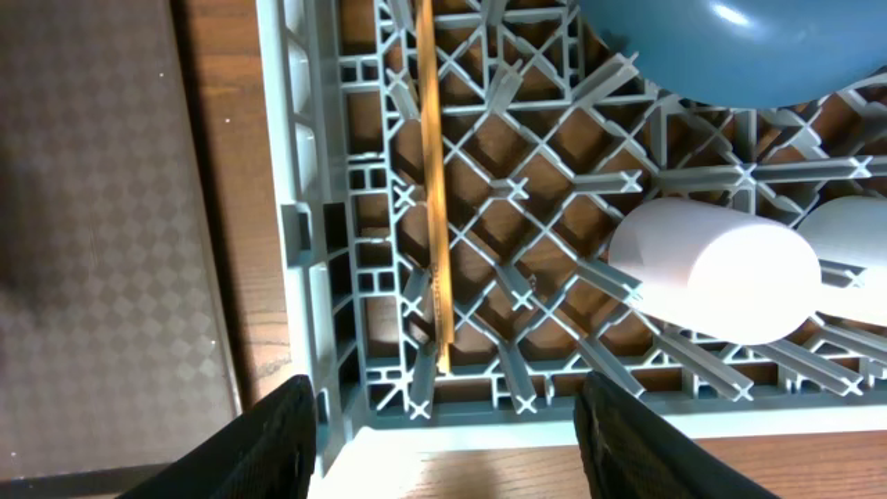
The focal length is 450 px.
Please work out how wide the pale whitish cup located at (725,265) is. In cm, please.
around 5.9 cm
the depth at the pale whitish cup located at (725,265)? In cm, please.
around 19.6 cm
